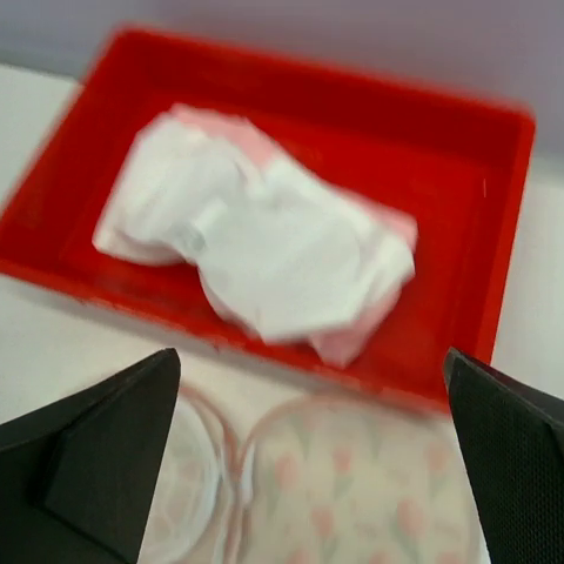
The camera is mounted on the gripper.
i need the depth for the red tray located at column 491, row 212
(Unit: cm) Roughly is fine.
41 centimeters
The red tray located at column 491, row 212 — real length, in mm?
426 millimeters
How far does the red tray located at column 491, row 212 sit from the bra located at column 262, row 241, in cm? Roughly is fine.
21 centimeters
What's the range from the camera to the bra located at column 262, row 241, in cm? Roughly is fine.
38 centimeters
